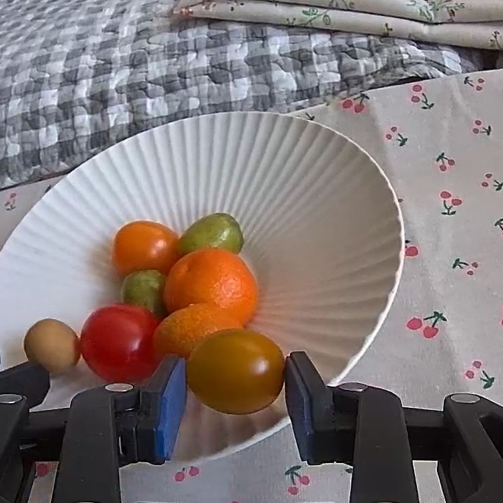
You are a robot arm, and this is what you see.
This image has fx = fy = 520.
the dark amber tomato at pixel (237, 369) vs the red tomato at pixel (115, 335) nearer:
the dark amber tomato
the yellow-orange tomato at pixel (141, 245) physical width:
3 cm
